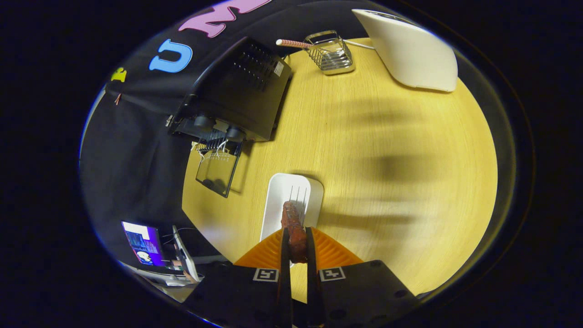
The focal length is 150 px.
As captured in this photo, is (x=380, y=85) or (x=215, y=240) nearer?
(x=380, y=85)

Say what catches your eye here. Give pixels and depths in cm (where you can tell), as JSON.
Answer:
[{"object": "lit screen", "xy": [143, 243]}, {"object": "wooden table", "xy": [387, 159], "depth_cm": 18.5}, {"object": "large white appliance", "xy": [410, 49]}, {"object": "striped straw", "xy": [294, 43]}, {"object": "black toaster oven", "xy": [239, 93], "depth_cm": 21.7}, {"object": "wire basket", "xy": [330, 52]}]

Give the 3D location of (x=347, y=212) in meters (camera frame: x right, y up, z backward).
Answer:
(0.076, -0.072, -0.205)

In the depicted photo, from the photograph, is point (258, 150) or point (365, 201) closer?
point (365, 201)

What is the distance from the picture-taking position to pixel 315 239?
4.53 inches

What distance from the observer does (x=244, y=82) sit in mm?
218

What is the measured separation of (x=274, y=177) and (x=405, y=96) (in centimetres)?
27.8

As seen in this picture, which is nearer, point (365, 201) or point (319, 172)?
point (365, 201)

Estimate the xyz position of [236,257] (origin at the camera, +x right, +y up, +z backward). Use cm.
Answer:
(-17.2, -28.9, -33.7)

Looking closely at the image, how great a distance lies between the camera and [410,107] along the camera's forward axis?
6.57 inches

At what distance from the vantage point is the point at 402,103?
0.17m

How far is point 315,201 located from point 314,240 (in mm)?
97

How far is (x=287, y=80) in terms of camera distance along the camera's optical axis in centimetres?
31.6

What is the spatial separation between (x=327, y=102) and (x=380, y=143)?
0.461ft

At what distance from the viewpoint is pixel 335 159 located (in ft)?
0.77

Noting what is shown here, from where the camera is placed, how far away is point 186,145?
0.98m

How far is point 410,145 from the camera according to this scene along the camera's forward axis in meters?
0.17

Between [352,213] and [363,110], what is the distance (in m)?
0.19
